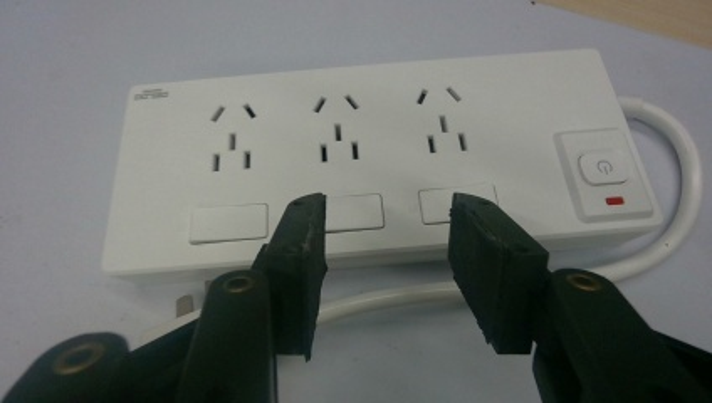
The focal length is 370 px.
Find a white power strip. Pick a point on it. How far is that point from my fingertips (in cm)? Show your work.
Where the fingertips would meet: pixel (384, 222), depth ≈ 11.2 cm
White power strip: pixel (378, 158), depth ≈ 14.7 cm
Ahead = object depth - fingertip depth = 14.7 - 11.2 = 3.5 cm
Right of the fingertips ≈ 0.1 cm
Down from the fingertips ≈ -2.3 cm
Total distance = √(ahead² + right² + down²) = √(3.5² + 0.1² + (-2.3)²) = 4.2 cm
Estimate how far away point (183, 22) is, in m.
0.208
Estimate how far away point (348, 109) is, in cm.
15.5
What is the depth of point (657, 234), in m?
0.157
